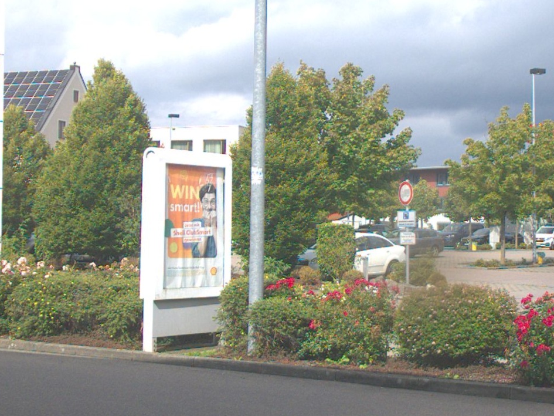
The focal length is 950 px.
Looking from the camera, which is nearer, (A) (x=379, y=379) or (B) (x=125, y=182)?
(A) (x=379, y=379)

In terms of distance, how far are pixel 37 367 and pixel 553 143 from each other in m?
31.9

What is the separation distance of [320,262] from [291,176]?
3087 millimetres

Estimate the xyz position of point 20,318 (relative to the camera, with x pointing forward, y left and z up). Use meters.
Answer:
(13.78, 3.69, -1.51)

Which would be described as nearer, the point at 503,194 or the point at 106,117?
the point at 106,117

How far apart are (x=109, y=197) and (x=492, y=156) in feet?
52.4

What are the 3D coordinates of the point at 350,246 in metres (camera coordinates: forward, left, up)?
(25.07, -1.95, -0.97)

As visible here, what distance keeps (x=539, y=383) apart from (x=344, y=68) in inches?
973

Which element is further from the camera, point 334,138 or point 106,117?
point 106,117

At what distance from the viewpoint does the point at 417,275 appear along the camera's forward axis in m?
24.4

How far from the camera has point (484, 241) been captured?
6353 cm

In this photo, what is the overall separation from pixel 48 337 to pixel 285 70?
51.1ft

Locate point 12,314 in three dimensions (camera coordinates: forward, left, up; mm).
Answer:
(14198, 3915, -1510)

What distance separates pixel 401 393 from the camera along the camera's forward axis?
9417 millimetres

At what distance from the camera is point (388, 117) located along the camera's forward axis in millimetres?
31340

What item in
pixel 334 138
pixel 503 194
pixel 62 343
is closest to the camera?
pixel 62 343

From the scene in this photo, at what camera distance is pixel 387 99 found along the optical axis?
103 feet

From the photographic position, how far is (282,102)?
1061 inches

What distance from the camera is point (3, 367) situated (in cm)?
1145

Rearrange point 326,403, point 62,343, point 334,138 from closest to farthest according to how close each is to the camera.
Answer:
1. point 326,403
2. point 62,343
3. point 334,138

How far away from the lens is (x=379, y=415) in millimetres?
8253

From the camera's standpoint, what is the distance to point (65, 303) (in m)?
13.8

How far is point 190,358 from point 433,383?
3.26 meters
